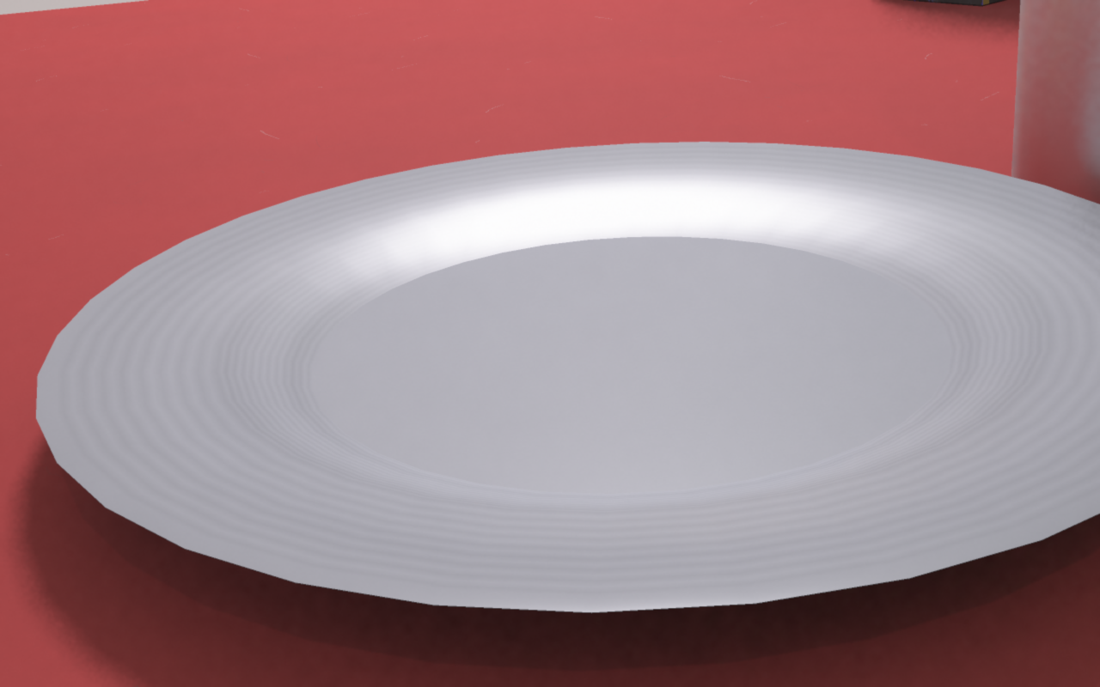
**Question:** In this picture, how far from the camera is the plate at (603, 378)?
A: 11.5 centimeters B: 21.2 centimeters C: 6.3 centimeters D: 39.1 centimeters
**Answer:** B

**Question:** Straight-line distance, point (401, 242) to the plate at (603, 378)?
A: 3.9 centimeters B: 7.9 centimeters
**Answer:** B

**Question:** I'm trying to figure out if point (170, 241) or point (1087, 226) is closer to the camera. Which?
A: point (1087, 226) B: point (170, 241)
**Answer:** A

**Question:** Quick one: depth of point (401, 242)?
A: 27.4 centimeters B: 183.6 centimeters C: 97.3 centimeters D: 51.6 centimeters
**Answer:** A

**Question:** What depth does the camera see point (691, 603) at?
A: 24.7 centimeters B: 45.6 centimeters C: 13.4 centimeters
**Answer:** C

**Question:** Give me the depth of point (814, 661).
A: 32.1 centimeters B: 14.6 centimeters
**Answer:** B

